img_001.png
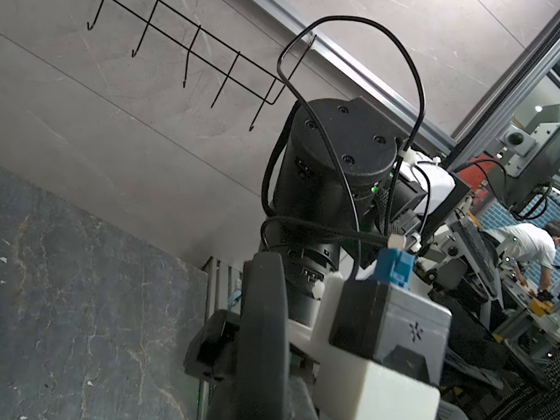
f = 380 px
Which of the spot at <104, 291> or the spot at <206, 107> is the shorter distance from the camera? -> the spot at <104, 291>
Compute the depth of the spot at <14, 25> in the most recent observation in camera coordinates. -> 23.2 inches
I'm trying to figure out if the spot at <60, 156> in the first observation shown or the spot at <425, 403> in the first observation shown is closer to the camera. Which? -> the spot at <425, 403> in the first observation shown
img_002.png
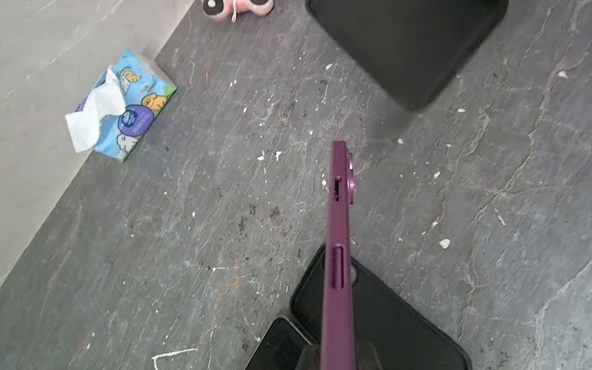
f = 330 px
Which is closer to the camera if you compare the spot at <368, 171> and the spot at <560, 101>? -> the spot at <560, 101>
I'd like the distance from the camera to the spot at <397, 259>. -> 10.7 inches
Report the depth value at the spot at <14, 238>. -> 25.6 inches
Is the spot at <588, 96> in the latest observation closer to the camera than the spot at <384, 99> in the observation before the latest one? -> yes
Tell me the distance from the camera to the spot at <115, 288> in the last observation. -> 18.7 inches
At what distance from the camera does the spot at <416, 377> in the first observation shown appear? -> 4.8 inches
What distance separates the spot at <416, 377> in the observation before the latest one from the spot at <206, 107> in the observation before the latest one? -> 25.0 inches
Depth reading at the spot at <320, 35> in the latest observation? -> 15.7 inches
